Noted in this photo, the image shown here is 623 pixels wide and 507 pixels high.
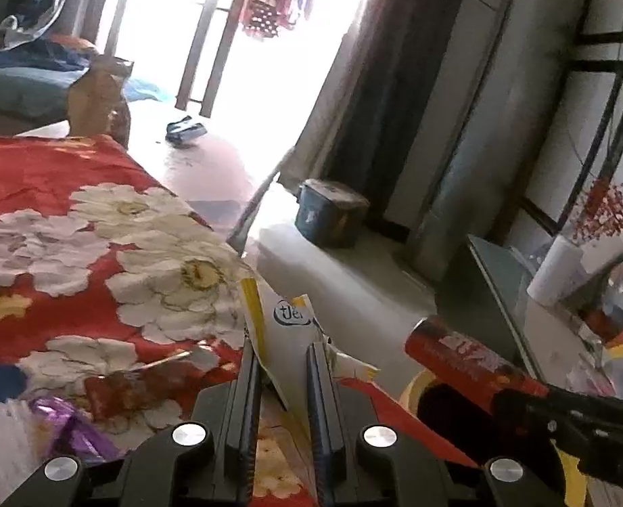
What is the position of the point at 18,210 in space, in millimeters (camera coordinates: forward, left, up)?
(365, 314, 47)

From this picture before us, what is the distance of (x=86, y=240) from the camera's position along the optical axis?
1.192 feet

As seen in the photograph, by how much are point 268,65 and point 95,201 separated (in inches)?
104.76

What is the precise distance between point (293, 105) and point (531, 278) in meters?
1.989

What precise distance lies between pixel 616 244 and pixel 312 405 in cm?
132.6

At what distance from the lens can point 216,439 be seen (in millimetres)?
77

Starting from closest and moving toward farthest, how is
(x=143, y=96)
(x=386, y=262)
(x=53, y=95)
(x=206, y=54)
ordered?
(x=53, y=95)
(x=143, y=96)
(x=386, y=262)
(x=206, y=54)

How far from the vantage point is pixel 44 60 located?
5.347 ft

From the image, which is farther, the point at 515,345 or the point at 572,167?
the point at 572,167

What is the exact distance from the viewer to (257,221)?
6.467ft

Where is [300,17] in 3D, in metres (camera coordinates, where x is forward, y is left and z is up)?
(2.577, 0.054, 1.650)

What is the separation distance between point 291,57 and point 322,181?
124.0 centimetres

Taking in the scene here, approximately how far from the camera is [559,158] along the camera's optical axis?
160.5 centimetres

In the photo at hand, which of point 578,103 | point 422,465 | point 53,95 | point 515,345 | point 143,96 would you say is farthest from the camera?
point 143,96

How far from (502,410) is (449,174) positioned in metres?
1.840

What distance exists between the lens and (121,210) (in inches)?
17.43

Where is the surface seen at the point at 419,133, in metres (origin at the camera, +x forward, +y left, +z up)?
(2.079, -0.571, 0.627)

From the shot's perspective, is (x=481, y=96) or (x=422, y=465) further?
(x=481, y=96)

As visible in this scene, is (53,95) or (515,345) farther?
(53,95)

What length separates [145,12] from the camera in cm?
220.0

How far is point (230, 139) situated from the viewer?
4.942ft

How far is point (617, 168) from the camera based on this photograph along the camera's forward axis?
1.157m

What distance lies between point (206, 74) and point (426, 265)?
67.31 inches
